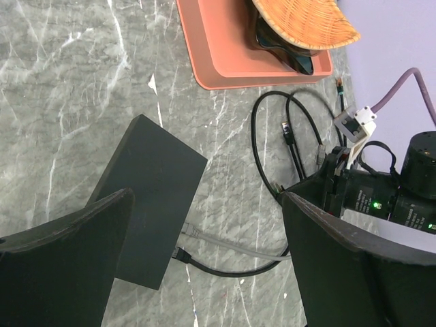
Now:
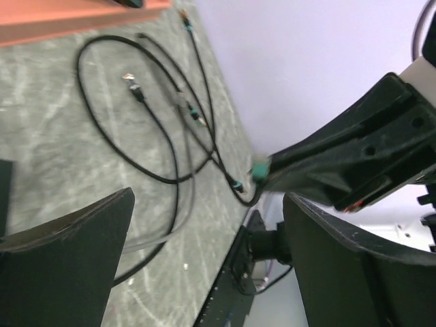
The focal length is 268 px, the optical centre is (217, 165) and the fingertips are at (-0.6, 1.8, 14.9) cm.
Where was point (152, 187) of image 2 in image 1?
[278, 214]
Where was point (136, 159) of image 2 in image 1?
[272, 186]
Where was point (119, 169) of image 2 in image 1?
[259, 190]
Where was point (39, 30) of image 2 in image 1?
[240, 82]
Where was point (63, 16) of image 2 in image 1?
[258, 75]
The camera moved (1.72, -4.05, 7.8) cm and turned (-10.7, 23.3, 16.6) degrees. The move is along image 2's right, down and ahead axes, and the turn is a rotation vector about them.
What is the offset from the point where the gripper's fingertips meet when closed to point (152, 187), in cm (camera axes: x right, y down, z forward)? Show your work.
Same point in image 1: (278, 214)
Lens distortion: small
Without the rotation = (278, 214) rotated by (10.7, -23.3, -16.6) degrees = (173, 160)
Parallax in y = 160 − 187 = -27 px
Pixels from centre = 160 − 165 = -5 px
Depth = (focal length × move down − pixels from centre × move ahead) / parallax = (268 × (-4.05) − (-5) × 7.8) / (-27) = (-1085.4 − (-39)) / (-27) = -1046.4 / (-27) = 38.8 cm
Right of the camera = (x − centre x) × depth / focal length = (152 − 217) × 38.8 / 268 = -9.4 cm
Down from the camera = (y − centre y) × depth / focal length = (187 − 165) × 38.8 / 268 = 3.2 cm
From the fingertips = (right, down, depth) − fingertips = (-9.4, 3.2, 38.8) − (-0.6, 1.8, 14.9) = (-8.8, 1.4, 23.9) cm
If I closed now, would that point be between the fingertips? no
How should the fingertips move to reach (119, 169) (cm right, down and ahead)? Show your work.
Same point in image 1: (259, 190)
Lens distortion: small
Without the rotation = (259, 190) rotated by (10.7, -23.3, -16.6) degrees = (148, 143)
Parallax in x = 148 − 119 = 29 px
Pixels from centre = 148 − 217 = -69 px
Depth = (focal length × move right − pixels from centre × move ahead) / parallax = (268 × 1.72 − (-69) × 7.8) / 29 = (460.96 − (-538.2)) / 29 = 999.16 / 29 = 34.5 cm
Right of the camera = (x − centre x) × depth / focal length = (119 − 217) × 34.5 / 268 = -12.6 cm
Down from the camera = (y − centre y) × depth / focal length = (169 − 165) × 34.5 / 268 = 0.5 cm
From the fingertips = (right, down, depth) − fingertips = (-12.6, 0.5, 34.5) − (-0.6, 1.8, 14.9) = (-12.0, -1.3, 19.6) cm
If I closed now, would that point be between the fingertips? no
